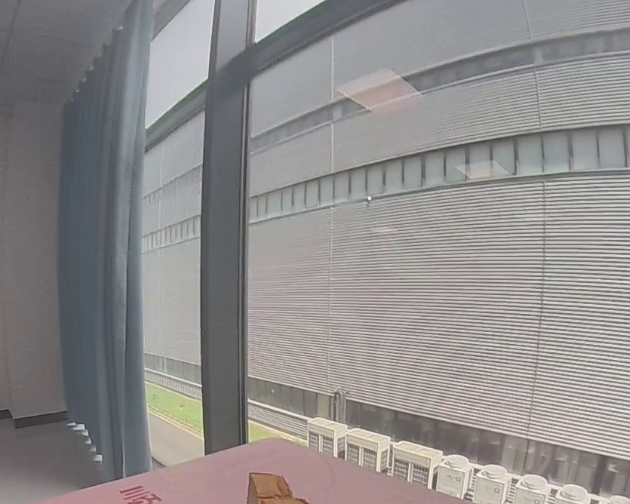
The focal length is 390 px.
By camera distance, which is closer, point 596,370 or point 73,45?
point 596,370

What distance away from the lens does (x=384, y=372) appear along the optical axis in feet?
3.022

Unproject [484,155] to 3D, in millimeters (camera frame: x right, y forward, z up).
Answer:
(348, 808, 213)

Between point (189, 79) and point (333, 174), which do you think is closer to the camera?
point (333, 174)

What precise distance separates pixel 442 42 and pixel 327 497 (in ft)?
3.224

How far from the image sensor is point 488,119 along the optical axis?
32.01 inches

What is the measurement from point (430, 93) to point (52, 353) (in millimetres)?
3524

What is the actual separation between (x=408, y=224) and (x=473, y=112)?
28.6 cm

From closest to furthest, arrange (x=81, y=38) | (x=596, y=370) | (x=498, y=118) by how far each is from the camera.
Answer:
(x=596, y=370) → (x=498, y=118) → (x=81, y=38)

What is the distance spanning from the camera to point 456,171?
2.791 ft

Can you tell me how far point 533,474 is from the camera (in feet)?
2.073

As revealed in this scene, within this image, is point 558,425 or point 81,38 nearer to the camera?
point 558,425

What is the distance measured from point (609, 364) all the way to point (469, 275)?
1.077ft

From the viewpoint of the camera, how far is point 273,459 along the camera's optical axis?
1.917 ft

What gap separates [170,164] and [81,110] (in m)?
0.962

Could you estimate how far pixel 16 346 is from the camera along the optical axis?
2881 mm

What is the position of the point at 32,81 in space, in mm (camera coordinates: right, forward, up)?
(-2191, 2763, 1512)

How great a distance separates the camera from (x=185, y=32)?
1857mm

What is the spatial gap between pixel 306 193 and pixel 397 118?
1.112ft

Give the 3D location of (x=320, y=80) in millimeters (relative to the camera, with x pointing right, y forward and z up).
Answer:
(17, 1185, 515)

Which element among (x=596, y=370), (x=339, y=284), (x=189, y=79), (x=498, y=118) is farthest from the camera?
(x=189, y=79)

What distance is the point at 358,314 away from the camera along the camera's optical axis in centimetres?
99.8

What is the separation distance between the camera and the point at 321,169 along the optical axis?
1.143 metres
